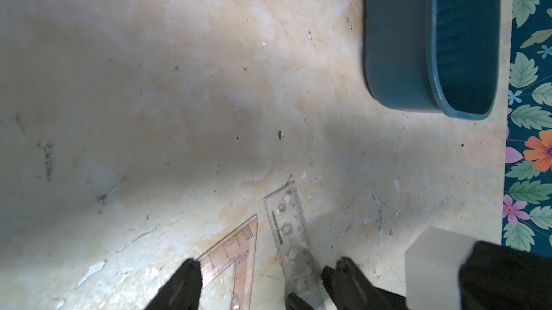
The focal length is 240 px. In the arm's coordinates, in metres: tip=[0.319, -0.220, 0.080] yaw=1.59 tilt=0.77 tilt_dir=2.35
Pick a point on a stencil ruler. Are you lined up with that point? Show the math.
Stencil ruler: at (300, 267)
Going straight down, the gripper lands at: (210, 223)
Error right in the picture ≈ 0.076 m
Error up in the picture ≈ -0.047 m
Picture right, in the arm's axes = (cos(yaw), sin(yaw)) = (cos(1.59), sin(1.59)) = (-0.019, 1.000)
Picture up, in the arm's axes = (-sin(yaw), cos(yaw)) = (-1.000, -0.019)
Move = error right · picture right + error up · picture up = 0.076 · (-0.019, 1.000) + (-0.047) · (-1.000, -0.019) = (0.046, 0.077) m
Goal = tip + move = (0.319, -0.220) + (0.046, 0.077) = (0.365, -0.143) m
Distance to move = √(0.046² + 0.077²) = 0.090 m
Lined up (within 0.02 m)? 0.090 ≥ 0.02, so no
